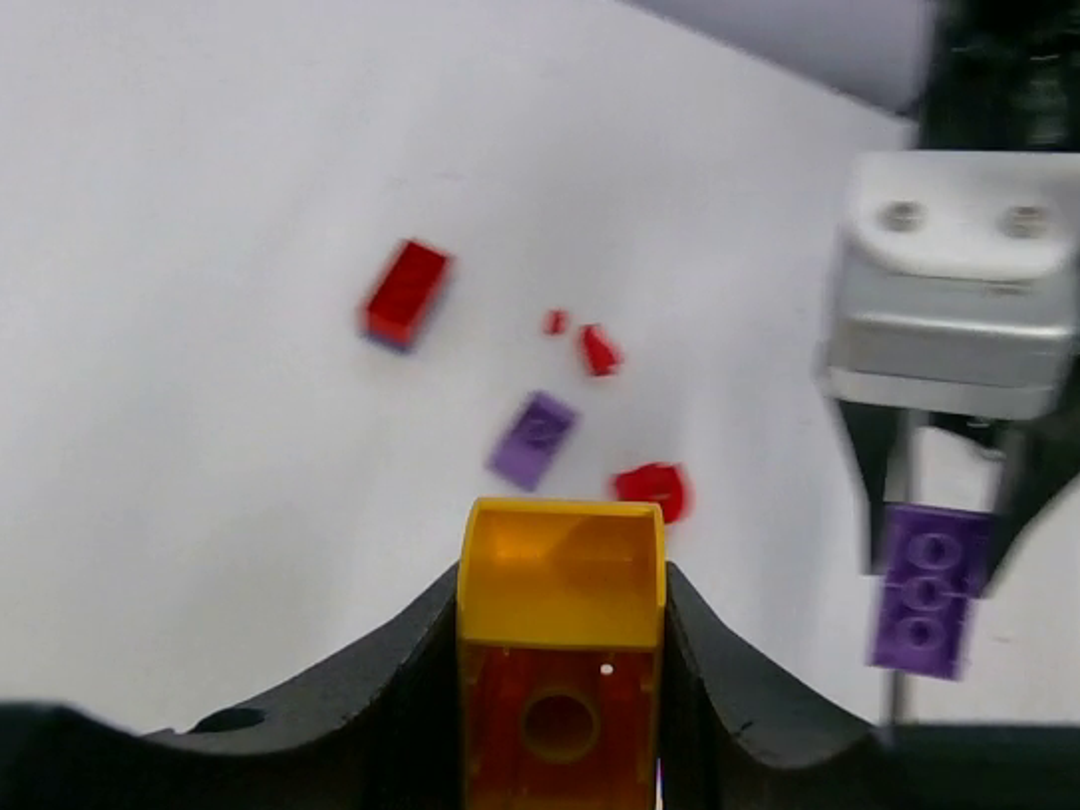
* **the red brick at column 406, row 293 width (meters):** 0.035
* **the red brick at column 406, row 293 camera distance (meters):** 0.472
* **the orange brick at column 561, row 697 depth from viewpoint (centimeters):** 12.4
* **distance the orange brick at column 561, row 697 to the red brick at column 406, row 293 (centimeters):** 39.4
